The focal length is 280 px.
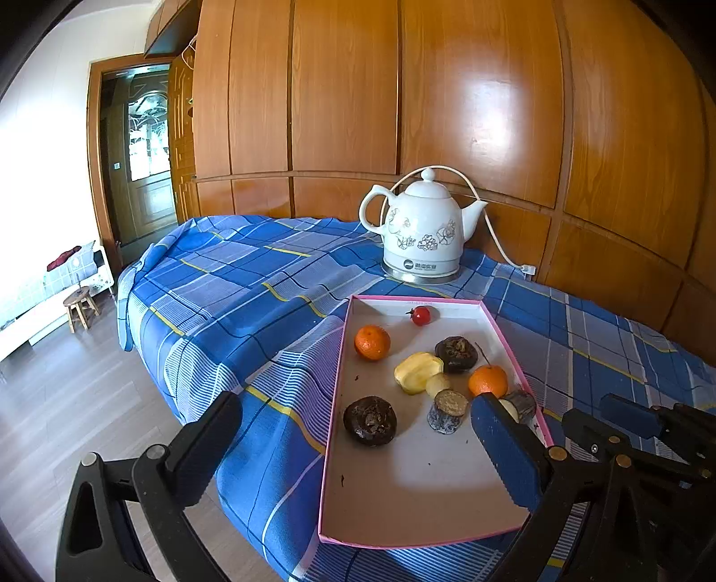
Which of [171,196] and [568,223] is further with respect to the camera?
[171,196]

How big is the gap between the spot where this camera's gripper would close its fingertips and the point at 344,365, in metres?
0.16

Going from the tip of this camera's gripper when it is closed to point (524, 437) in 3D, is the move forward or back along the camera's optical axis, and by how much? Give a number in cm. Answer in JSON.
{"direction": "back", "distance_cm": 5.8}

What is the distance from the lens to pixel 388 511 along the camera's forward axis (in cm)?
16.4

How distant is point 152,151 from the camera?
9.358 feet

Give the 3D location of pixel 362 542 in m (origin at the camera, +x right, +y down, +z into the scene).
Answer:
(0.004, 0.160, 0.143)

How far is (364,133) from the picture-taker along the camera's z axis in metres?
0.60

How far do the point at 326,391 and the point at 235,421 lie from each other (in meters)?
0.18

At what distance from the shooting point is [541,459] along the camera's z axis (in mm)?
61

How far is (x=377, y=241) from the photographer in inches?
25.26

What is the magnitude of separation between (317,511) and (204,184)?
1.42m

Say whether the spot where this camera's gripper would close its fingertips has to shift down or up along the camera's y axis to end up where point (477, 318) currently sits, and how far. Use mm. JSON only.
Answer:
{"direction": "up", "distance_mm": 27}

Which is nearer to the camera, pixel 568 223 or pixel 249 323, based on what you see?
pixel 249 323

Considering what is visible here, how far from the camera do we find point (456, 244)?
447mm

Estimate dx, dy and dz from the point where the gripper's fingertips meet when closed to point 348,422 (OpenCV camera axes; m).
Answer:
(-0.006, 0.056, 0.085)

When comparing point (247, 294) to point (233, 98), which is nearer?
point (247, 294)

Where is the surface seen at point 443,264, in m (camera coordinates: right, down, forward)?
(0.152, -0.084, 0.458)

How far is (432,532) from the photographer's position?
14.6 centimetres

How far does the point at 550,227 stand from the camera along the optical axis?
18.27 inches

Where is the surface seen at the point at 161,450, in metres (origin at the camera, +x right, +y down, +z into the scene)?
(-0.061, 0.043, 0.062)

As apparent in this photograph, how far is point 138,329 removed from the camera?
0.41m

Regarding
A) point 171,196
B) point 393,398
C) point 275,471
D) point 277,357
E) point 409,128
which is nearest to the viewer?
point 275,471

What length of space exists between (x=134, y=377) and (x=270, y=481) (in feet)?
4.00

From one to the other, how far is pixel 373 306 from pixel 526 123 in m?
0.50

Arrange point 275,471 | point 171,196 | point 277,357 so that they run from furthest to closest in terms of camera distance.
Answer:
1. point 171,196
2. point 277,357
3. point 275,471

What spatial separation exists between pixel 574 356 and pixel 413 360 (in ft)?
0.89

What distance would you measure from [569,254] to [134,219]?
4504 millimetres
